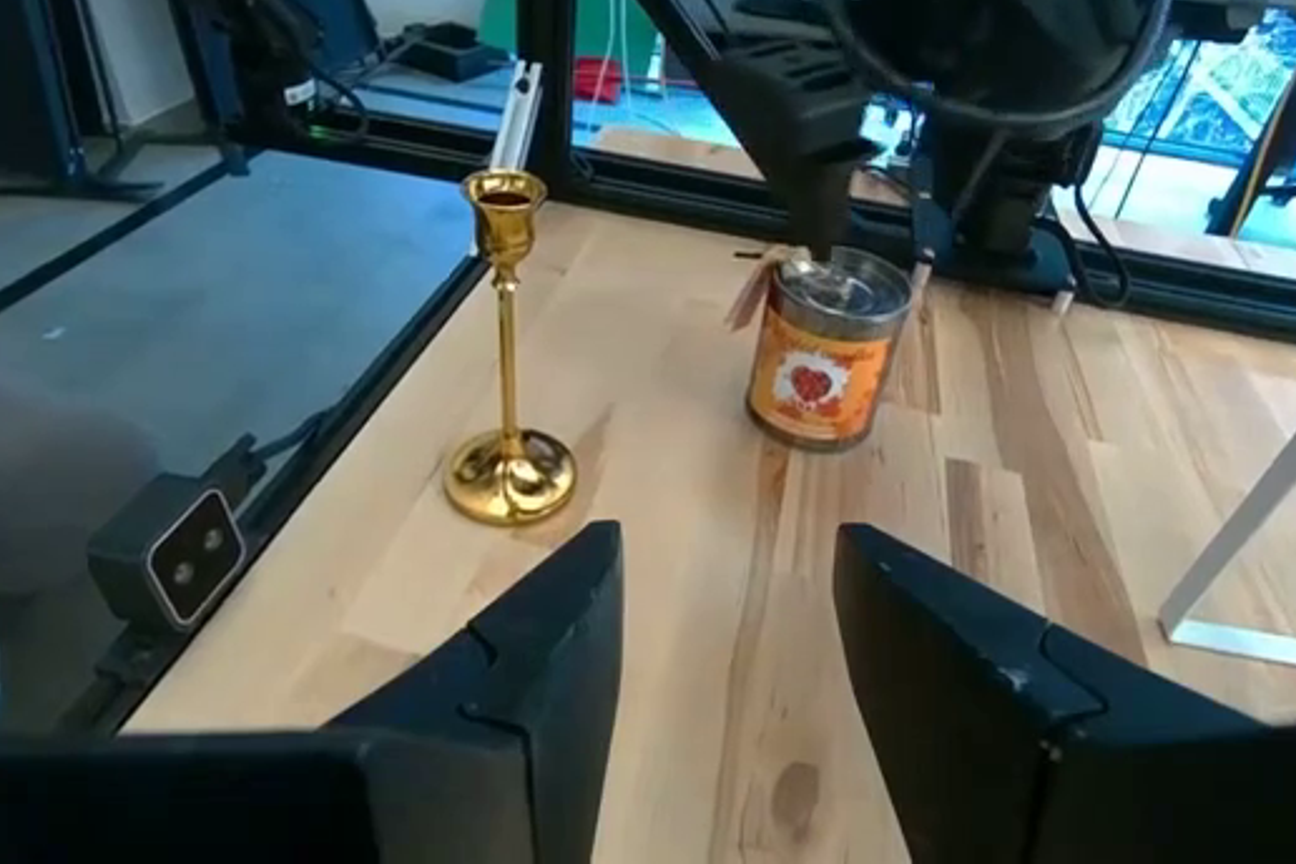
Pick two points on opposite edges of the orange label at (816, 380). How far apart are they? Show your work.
True span ≈ 6.8 cm
Endpoints: (758, 362), (878, 399)
Span in the image = sqrt((878 - 758)^2 + (399 - 362)^2) = 126 px
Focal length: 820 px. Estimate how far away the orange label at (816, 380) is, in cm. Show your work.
Depth = focal length * true span / span in the image = 820 * 6.8 / 126 = 44.3 cm
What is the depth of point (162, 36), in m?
2.529
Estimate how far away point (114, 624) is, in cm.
34.9
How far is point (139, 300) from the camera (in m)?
1.901
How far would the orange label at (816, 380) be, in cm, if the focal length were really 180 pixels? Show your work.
Depth = focal length * true span / span in the image = 180 * 6.8 / 126 = 9.7 cm
